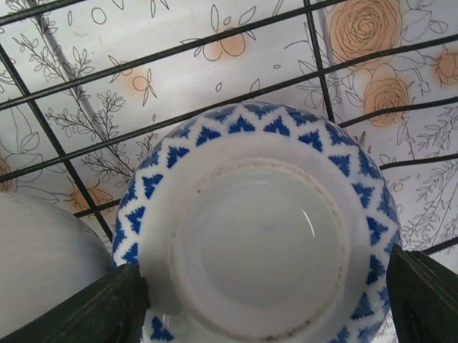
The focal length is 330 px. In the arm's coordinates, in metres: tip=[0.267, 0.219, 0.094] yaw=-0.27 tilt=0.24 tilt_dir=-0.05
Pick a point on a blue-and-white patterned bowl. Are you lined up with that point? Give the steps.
Blue-and-white patterned bowl: at (258, 220)
Spot straight below the gripper: (265, 279)
Offset right in the image ≈ -0.001 m
Offset up in the image ≈ 0.017 m
Image right, in the arm's axes = (cos(yaw), sin(yaw)) = (cos(-0.27), sin(-0.27)) = (0.964, -0.267)
Image up, in the arm's axes = (-sin(yaw), cos(yaw)) = (0.267, 0.964)
Move = offset right · image right + offset up · image up = -0.001 · (0.964, -0.267) + 0.017 · (0.267, 0.964) = (0.004, 0.017) m
Goal = tip + move = (0.267, 0.219) + (0.004, 0.017) = (0.271, 0.236) m
Length of the move = √(0.004² + 0.017²) = 0.017 m
Lined up (within 0.02 m)? 0.017 < 0.02, so yes
